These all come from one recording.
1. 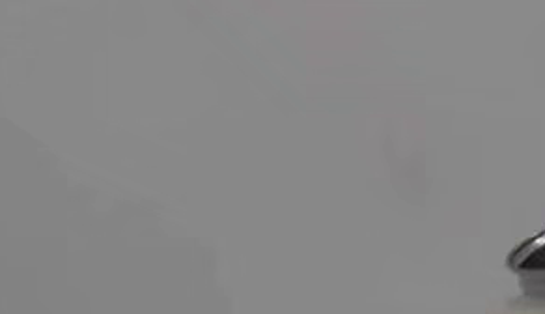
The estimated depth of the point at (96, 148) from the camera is 64.5 cm.
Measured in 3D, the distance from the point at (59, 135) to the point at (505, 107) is 49.6 cm.
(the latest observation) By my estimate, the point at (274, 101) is 67.5 cm from the camera.
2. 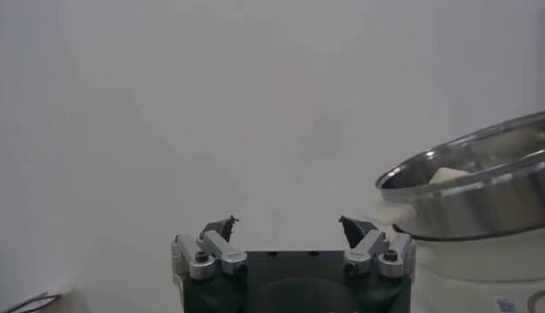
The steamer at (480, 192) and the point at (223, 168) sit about 48.1 cm from each other.
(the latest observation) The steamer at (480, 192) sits 28.7 cm from the camera.
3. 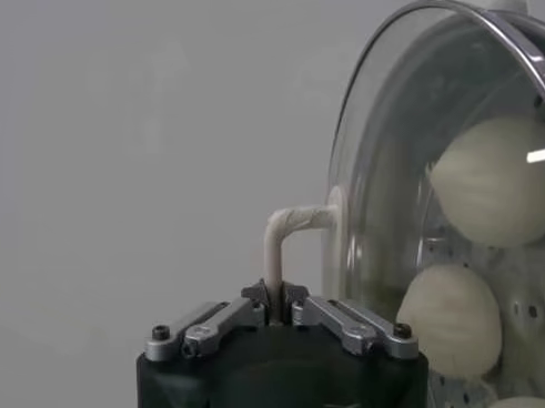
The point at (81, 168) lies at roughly 49.7 cm from the camera.
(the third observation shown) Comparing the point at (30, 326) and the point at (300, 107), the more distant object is the point at (300, 107).
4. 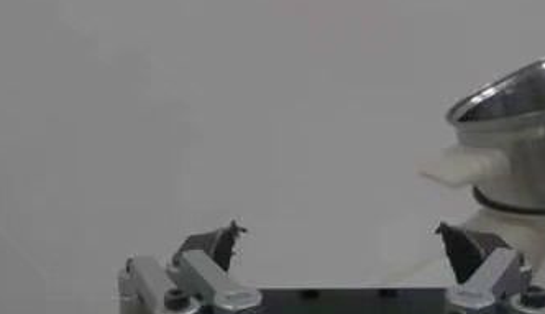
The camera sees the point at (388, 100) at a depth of 69.2 cm.
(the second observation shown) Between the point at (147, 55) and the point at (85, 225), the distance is 38.7 cm.
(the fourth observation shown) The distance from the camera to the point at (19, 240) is 64.4 cm.
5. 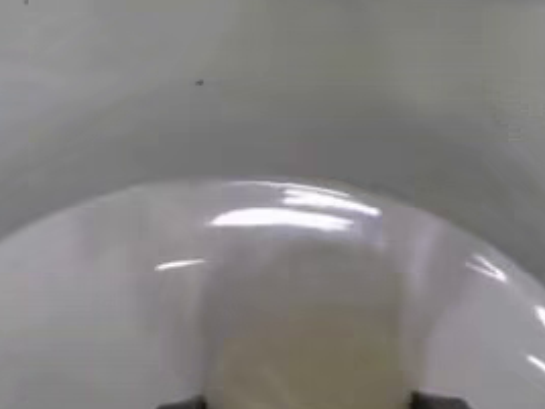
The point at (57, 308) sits 21.8 cm from the camera.
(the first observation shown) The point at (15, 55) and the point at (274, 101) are 26.6 cm apart.
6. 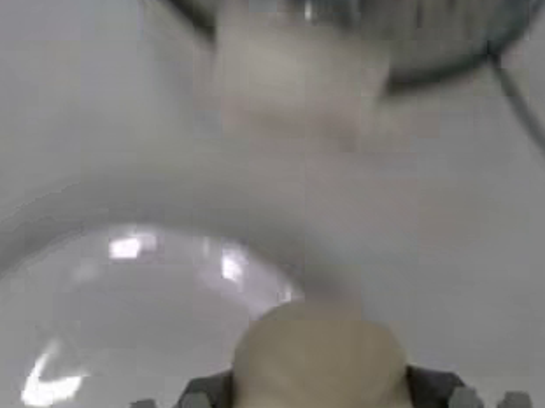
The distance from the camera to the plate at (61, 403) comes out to 41.9 cm.
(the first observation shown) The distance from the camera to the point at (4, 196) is 63.0 cm.
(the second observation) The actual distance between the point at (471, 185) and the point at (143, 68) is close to 63.5 cm.
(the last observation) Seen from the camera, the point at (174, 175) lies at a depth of 46.3 cm.
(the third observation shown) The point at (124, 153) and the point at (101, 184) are 5.4 cm apart.
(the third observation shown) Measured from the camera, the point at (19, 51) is 52.9 cm away.
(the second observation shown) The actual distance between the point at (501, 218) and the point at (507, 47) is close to 81.1 cm.
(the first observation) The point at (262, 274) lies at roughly 64.9 cm from the camera.
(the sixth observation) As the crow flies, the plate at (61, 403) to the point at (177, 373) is 8.5 cm.
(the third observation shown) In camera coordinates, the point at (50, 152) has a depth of 49.8 cm.
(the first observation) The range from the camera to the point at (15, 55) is 64.7 cm.
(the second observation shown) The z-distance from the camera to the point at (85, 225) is 60.0 cm.
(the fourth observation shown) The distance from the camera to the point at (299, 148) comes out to 67.9 cm.
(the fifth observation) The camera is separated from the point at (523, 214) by 26.2 cm.
